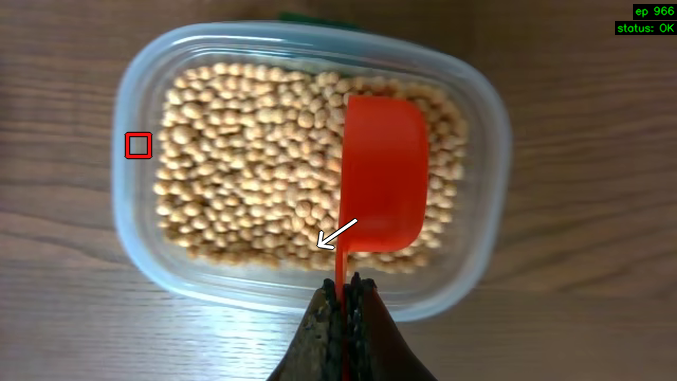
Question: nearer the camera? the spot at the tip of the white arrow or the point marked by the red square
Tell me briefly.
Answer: Going with the point marked by the red square.

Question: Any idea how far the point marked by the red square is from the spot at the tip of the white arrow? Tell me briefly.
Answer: 9.1 centimetres

